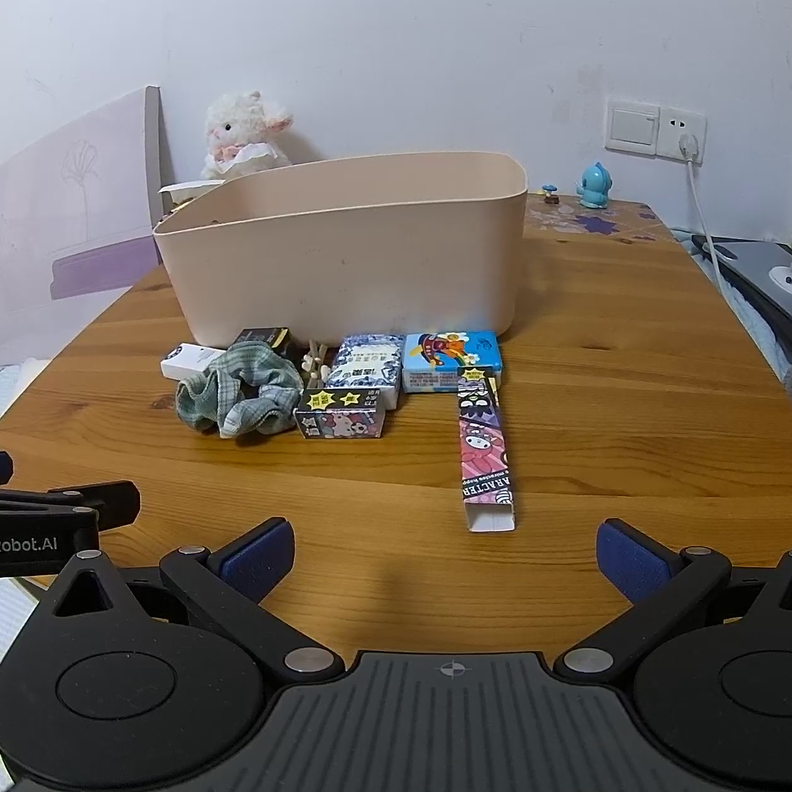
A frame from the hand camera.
Question: Seen from the camera, does the star-marked box at (326, 412) have to move closer or farther to get over to the small blue figurine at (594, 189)?
Answer: farther

Question: Check this for me: is the long cartoon-printed box at (488, 498) narrower than 14 millimeters? True or false?
Answer: false

Question: Which side of the image would the long cartoon-printed box at (488, 498) move toward on its way to the star-marked box at (326, 412), the left or the right?
Answer: left

Question: From the camera's view, to reach the small blue figurine, which way must the star-marked box at (326, 412) travel horizontally?
Answer: right

